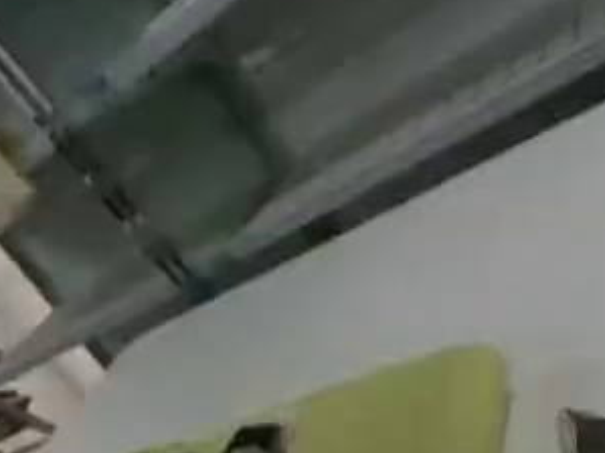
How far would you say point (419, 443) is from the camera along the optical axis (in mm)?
308

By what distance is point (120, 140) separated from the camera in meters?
1.256

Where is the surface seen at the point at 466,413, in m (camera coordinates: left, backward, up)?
(-0.077, -0.301, -0.088)

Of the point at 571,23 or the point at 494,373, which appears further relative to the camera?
the point at 571,23

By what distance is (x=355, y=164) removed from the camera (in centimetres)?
120.1

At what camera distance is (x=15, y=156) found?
4.714 ft

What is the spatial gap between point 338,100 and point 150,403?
977mm

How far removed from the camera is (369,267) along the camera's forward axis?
0.559 meters

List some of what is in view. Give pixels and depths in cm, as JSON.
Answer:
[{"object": "shirt", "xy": [371, 429], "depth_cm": 34.5}]

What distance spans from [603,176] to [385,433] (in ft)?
0.724

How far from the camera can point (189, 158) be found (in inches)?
53.90

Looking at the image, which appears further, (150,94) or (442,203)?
(150,94)

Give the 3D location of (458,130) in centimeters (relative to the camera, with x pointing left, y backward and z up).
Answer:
(-24.4, -103.9, 15.0)

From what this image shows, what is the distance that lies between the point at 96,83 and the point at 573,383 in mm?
1131

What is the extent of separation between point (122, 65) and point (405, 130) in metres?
0.492

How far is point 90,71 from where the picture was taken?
1283mm

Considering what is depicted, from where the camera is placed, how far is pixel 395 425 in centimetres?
33.2

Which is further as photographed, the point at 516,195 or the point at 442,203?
the point at 442,203
